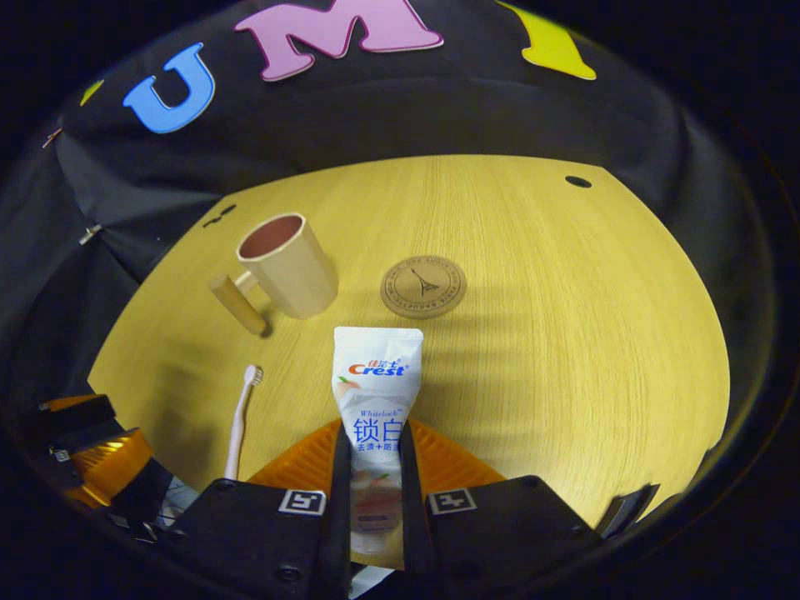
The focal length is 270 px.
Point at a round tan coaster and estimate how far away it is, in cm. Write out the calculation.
Location: (424, 282)
Opposite edges: (382, 287), (466, 287)
Apparent size = 466 − 382 = 84 px
Real size ≈ 8.4 cm
Depth = focal length × real size ÷ apparent size = 270 × 8.4 ÷ 84 = 27.0 cm
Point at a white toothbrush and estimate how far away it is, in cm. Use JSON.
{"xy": [254, 373], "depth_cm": 23.1}
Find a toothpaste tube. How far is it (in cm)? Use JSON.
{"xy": [376, 351], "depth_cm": 14.4}
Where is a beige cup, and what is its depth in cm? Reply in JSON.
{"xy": [280, 251], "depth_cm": 20.5}
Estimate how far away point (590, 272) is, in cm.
20.7
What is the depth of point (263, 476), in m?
0.078
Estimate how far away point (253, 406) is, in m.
0.217
